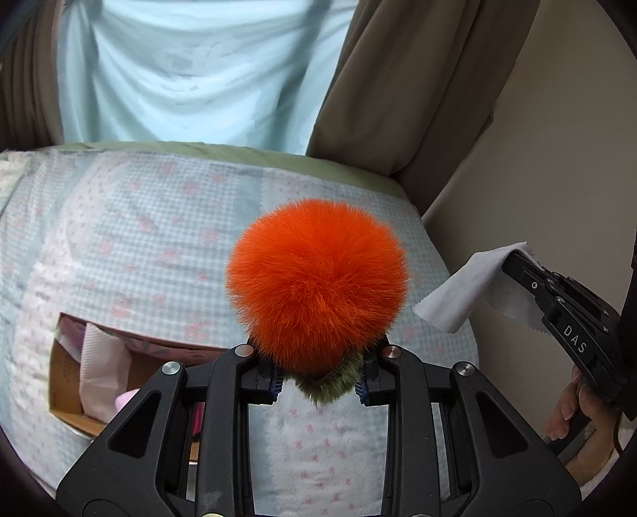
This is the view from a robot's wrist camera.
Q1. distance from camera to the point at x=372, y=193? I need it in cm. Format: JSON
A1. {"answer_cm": 79}

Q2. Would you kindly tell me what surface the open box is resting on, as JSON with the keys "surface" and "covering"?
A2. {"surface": "bed", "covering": "pale patterned fabric"}

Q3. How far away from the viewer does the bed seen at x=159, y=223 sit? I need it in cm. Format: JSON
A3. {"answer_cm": 49}

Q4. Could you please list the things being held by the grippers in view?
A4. Orange fluffy ball, white tissue or cloth

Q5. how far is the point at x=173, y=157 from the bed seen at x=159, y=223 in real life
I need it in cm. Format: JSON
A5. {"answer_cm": 26}

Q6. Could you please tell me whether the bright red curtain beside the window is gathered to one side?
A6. The gathered curtain beside the window is brownish-grey, not bright red.

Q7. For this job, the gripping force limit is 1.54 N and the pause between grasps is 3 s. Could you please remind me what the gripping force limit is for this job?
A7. 1.54 N

